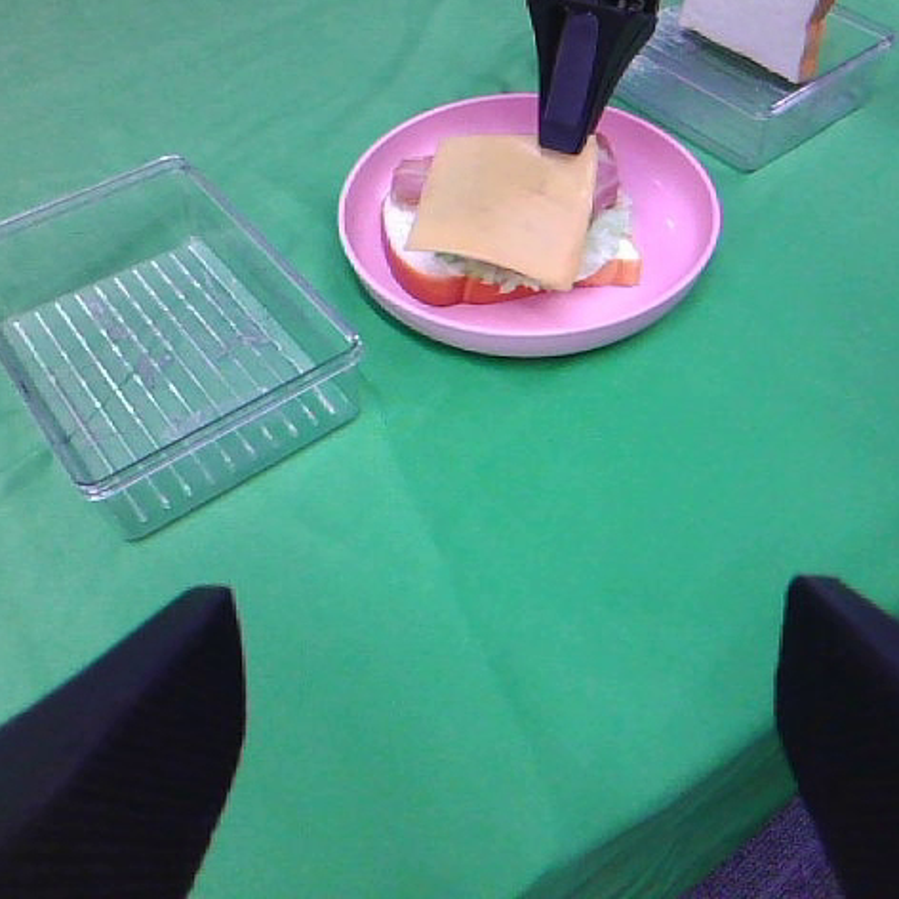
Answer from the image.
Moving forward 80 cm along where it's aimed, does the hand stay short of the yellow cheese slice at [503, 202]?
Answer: No.
